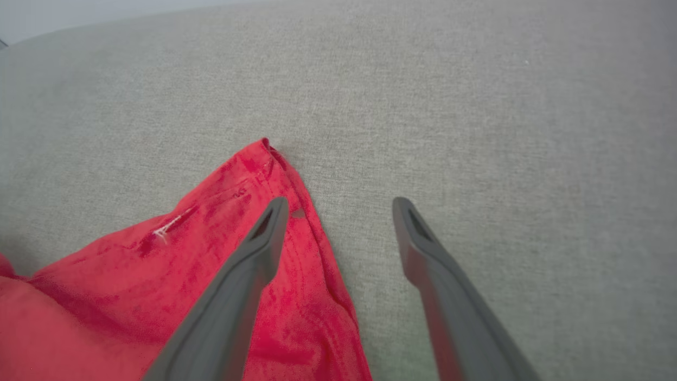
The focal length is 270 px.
* **the point at (407, 226) camera range:** 0.092 metres.
* **true distance the point at (407, 226) to the point at (484, 254):** 0.072 metres.
* **the point at (166, 355) ↔ the point at (237, 296) distance:** 0.018 metres.
